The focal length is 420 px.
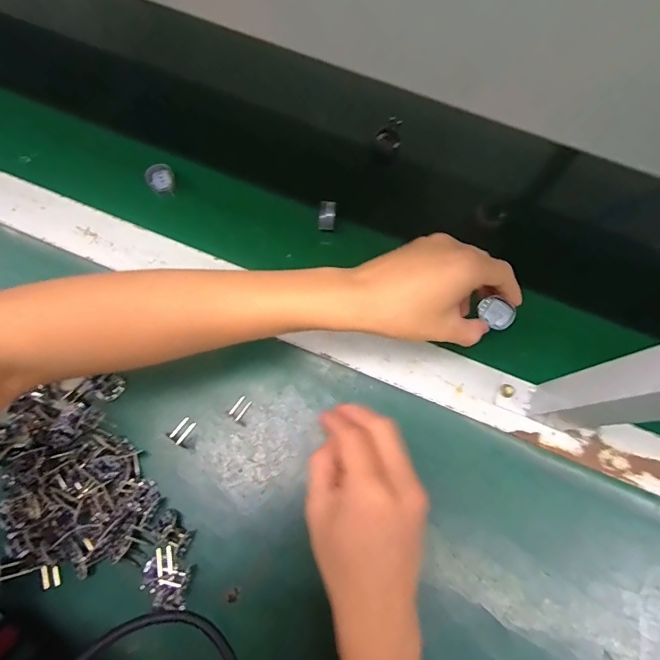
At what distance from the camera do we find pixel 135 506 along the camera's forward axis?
0.33 metres

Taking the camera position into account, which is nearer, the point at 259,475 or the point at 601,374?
the point at 601,374

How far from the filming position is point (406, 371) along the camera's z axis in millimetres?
372

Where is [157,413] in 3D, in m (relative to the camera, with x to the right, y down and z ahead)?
(-0.149, 0.072, 0.362)

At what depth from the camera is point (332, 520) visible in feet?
0.81

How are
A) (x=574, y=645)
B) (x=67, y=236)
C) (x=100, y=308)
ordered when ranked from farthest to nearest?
(x=67, y=236), (x=574, y=645), (x=100, y=308)

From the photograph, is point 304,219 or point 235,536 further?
point 304,219

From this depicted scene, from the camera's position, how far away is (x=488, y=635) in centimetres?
32.2

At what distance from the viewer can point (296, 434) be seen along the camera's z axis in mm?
355

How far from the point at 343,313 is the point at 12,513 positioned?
0.31m

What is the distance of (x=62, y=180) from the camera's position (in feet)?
1.48

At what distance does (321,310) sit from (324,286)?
0.70 inches

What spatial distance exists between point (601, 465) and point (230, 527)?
312 mm

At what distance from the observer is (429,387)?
370 millimetres

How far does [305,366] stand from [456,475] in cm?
15.8

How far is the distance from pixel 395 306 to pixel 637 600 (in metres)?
0.30

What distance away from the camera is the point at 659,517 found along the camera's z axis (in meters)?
0.34

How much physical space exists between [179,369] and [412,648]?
0.27 meters

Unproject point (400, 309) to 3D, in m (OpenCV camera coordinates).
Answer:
(0.048, -0.014, 0.286)

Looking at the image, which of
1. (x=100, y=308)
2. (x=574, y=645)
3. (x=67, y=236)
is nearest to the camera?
(x=100, y=308)

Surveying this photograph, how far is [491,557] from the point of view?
0.33 metres

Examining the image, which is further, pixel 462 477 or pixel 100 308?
pixel 462 477

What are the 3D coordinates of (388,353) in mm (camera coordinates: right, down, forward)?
(52, 21, 376)
